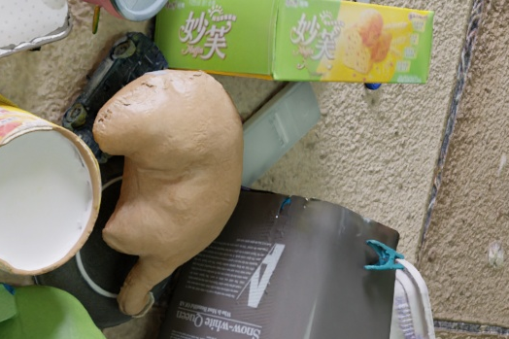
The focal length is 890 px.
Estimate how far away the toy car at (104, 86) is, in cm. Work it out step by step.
Edges: (150, 38), (84, 141)
True size across the view ≈ 10.4 cm
Size in pixels = √((150 − 84)² + (141 − 38)²) = 122 px
Depth = focal length × true size / size in pixels = 890 × 10.4 / 122 = 75.9 cm
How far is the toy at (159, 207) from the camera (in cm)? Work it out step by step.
Edges: (125, 85), (148, 308)
True size across the view ≈ 19.0 cm
Size in pixels = √((148 − 125)² + (308 − 85)²) = 224 px
Depth = focal length × true size / size in pixels = 890 × 19.0 / 224 = 75.5 cm
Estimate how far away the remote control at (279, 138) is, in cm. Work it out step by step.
Edges: (309, 83), (243, 185)
True size across the view ≈ 12.3 cm
Size in pixels = √((309 − 243)² + (185 − 83)²) = 121 px
Depth = focal length × true size / size in pixels = 890 × 12.3 / 121 = 90.5 cm
